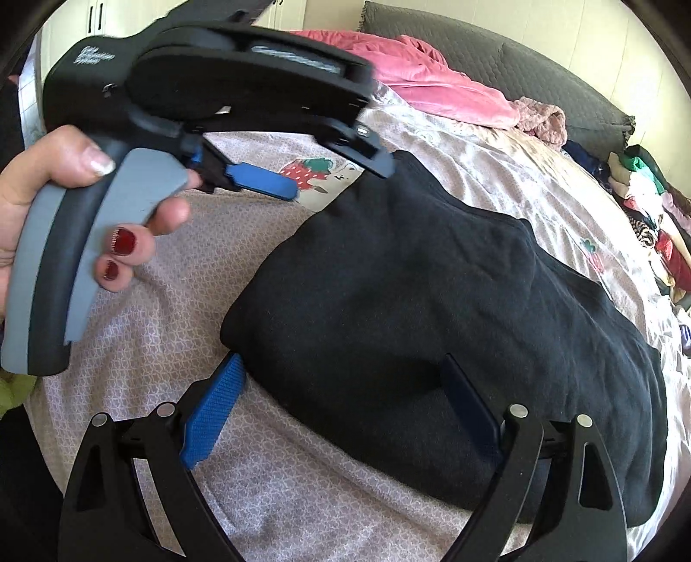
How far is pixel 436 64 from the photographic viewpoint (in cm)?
65.1

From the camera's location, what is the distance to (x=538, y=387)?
0.107 metres

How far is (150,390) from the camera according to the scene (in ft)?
0.319

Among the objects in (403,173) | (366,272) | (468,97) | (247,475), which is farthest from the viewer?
(468,97)

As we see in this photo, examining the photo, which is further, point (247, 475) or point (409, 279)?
point (409, 279)

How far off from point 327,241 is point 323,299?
36mm

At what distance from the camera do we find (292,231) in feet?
0.603

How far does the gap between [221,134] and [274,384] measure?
326 millimetres

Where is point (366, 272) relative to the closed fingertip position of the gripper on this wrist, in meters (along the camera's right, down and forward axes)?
(0.011, -0.043, 0.008)

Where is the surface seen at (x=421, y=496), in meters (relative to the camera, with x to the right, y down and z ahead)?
(0.035, 0.094, 0.086)

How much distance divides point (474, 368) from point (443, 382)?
0.022 m

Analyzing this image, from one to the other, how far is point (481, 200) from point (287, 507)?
0.314 metres

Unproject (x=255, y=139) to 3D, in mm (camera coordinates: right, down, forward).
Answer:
(-106, -175, 275)

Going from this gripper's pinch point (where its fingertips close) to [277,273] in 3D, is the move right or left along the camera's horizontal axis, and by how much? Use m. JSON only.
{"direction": "left", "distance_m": 0.032}

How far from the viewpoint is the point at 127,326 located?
0.362ft

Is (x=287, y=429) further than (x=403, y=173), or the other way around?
(x=403, y=173)

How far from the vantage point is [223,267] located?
0.153 m

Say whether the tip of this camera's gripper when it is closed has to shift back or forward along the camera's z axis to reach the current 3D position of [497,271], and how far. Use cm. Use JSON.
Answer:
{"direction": "forward", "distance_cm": 2.6}

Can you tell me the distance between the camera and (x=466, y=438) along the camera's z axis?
9.2 centimetres

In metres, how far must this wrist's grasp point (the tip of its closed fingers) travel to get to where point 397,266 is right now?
0.057

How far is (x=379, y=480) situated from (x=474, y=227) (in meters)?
0.176

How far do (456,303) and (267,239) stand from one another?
126mm

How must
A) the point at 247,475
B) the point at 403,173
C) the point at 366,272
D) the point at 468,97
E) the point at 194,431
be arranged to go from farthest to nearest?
the point at 468,97, the point at 403,173, the point at 366,272, the point at 247,475, the point at 194,431

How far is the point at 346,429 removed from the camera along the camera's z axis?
95mm

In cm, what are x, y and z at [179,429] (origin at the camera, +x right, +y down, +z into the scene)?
(-5.1, 4.5, 6.1)

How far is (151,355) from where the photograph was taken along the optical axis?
106mm

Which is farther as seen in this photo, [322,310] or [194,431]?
[322,310]
